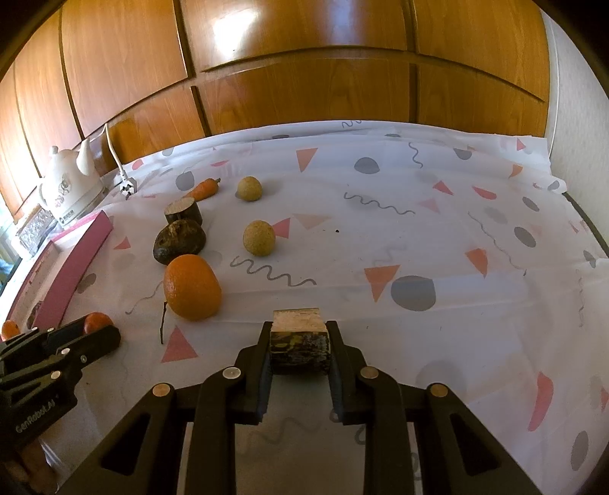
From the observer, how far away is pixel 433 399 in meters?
0.060

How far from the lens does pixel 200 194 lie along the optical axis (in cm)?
24.3

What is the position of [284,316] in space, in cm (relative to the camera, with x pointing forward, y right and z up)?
(11.0, -0.7, -2.4)

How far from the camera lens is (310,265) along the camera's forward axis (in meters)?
0.158

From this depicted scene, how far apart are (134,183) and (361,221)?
375 millimetres

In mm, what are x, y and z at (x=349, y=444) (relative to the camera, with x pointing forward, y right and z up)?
(79, 22, -79)

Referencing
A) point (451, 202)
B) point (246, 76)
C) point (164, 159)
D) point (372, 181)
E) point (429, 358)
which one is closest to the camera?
point (429, 358)

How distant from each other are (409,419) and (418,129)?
0.407 m

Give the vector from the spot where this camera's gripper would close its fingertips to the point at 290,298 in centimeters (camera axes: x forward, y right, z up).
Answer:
(1.2, -0.7, 1.6)

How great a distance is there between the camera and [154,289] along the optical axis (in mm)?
157

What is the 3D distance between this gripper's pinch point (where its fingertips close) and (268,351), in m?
0.038

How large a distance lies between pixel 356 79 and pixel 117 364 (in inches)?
18.23

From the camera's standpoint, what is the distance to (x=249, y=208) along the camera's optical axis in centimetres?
22.0

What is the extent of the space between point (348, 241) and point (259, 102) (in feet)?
1.065

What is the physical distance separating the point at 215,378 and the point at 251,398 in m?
0.015

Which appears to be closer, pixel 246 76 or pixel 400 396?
pixel 400 396

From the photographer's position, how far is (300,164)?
24.9 centimetres

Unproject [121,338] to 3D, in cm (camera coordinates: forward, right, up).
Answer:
(12.6, -12.8, -5.2)

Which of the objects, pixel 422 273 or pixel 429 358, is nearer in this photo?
pixel 429 358

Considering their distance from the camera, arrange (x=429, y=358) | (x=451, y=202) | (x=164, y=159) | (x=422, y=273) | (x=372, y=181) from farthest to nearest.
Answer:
(x=164, y=159), (x=372, y=181), (x=451, y=202), (x=422, y=273), (x=429, y=358)

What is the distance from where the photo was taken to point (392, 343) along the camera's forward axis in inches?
4.39

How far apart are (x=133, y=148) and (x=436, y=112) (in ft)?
2.028

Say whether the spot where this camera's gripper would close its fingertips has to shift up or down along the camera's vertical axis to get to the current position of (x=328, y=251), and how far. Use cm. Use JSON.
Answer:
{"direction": "up", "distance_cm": 4.6}

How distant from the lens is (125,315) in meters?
0.140

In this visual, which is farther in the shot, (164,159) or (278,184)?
(164,159)

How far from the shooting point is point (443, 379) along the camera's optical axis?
91mm

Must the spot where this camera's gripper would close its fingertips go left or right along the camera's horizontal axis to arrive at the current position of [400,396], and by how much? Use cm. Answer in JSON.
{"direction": "right", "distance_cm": 3.2}
